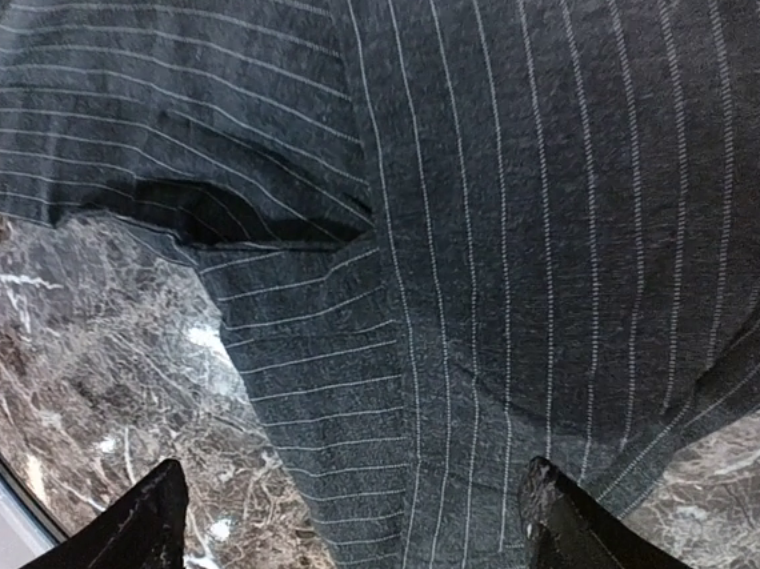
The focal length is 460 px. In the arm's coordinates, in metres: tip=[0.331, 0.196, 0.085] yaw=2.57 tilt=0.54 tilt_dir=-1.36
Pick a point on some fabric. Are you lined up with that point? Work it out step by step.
Fabric: at (466, 177)
Where the gripper would land: (419, 401)
Gap right in the picture ≈ 0.017 m
Gap up in the picture ≈ 0.070 m
Picture right, in the arm's axes = (cos(yaw), sin(yaw)) = (cos(2.57), sin(2.57)) = (-0.841, 0.541)
Picture up, in the arm's axes = (-sin(yaw), cos(yaw)) = (-0.541, -0.841)
Move = gap right × picture right + gap up × picture up = 0.017 × (-0.841, 0.541) + 0.070 × (-0.541, -0.841) = (-0.052, -0.050) m
Target = tip + move = (0.331, 0.196) + (-0.052, -0.050) = (0.279, 0.146) m
Length of the move = √((-0.052)² + (-0.050)²) = 0.072 m
Lined up (within 0.02 m)? 0.072 ≥ 0.02, so no
